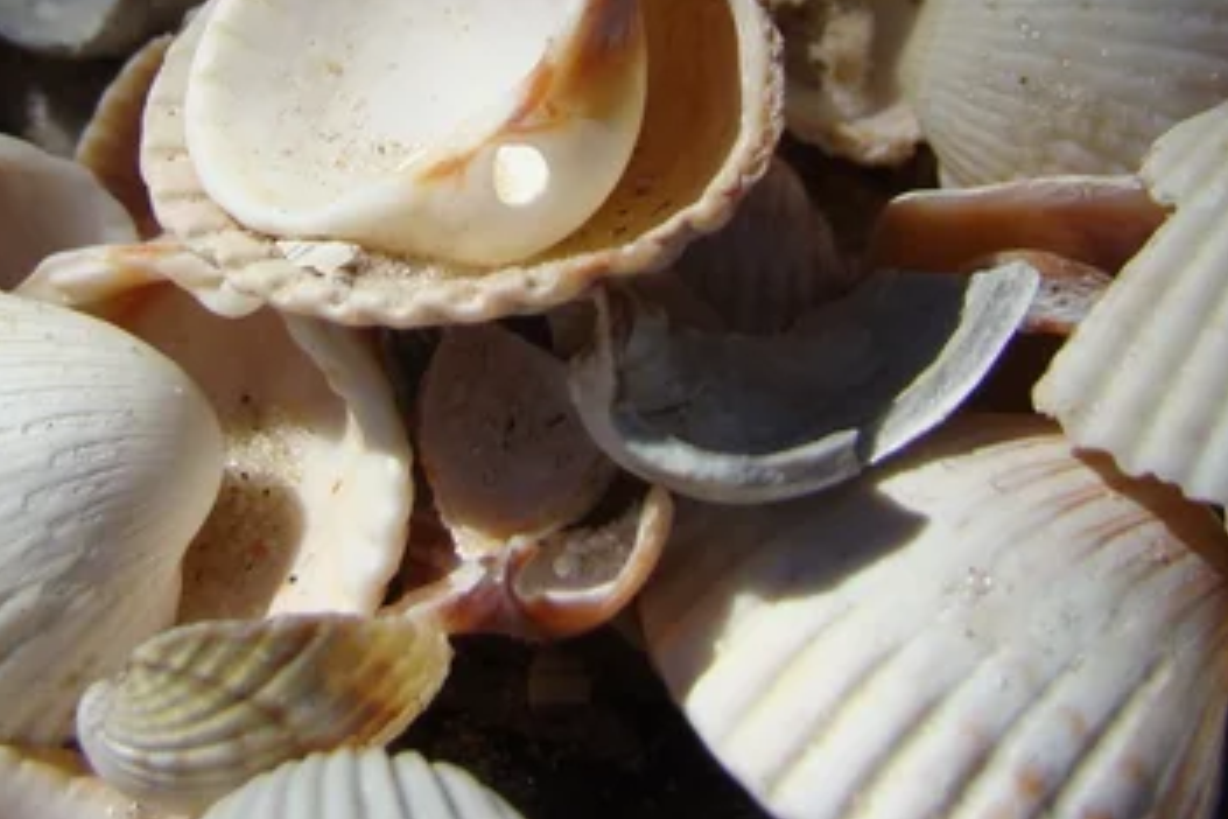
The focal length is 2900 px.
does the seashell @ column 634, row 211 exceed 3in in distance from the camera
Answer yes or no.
Yes
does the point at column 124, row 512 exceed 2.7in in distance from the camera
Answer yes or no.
Yes
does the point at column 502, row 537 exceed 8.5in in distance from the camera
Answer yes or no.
No
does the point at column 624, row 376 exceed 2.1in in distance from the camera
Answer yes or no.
Yes
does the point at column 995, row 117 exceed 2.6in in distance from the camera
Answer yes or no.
Yes
